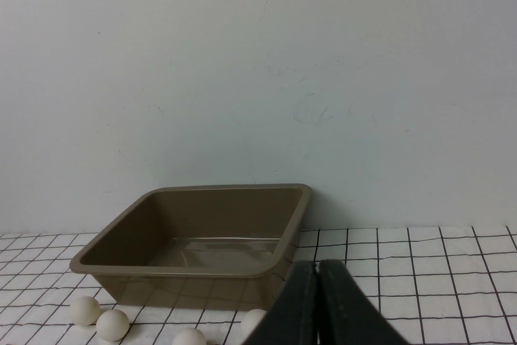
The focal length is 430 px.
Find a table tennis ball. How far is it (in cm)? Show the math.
Location: (84, 309)
Edges: (84, 296), (84, 325)
Size in pixels = 325 − 296 = 29 px
Physical size ≈ 4.0 cm
Distance = focal length × physical size ÷ size in pixels = 430 × 4.0 ÷ 29 = 59.3 cm
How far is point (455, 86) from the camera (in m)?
0.591
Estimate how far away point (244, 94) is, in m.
0.657
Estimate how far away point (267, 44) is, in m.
0.614
